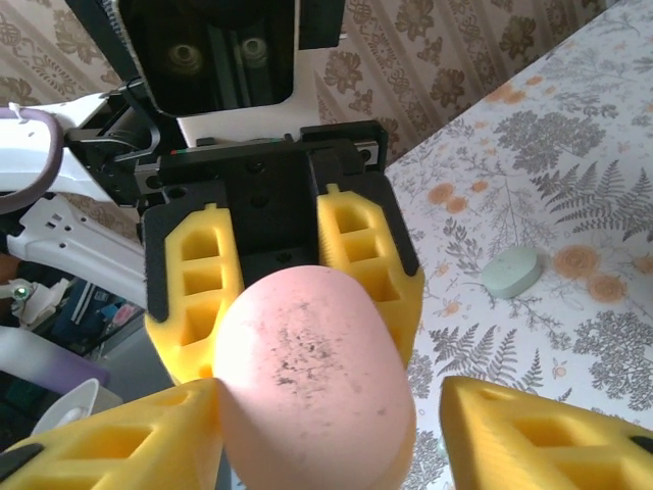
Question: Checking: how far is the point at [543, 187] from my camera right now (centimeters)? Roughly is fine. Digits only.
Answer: 47

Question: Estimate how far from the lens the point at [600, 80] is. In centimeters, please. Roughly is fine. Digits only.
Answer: 53

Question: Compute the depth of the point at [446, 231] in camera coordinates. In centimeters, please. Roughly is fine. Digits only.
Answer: 52

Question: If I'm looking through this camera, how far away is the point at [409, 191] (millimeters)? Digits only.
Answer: 616

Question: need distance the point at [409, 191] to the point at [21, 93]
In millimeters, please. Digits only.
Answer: 581

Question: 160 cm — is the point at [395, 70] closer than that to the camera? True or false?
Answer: true

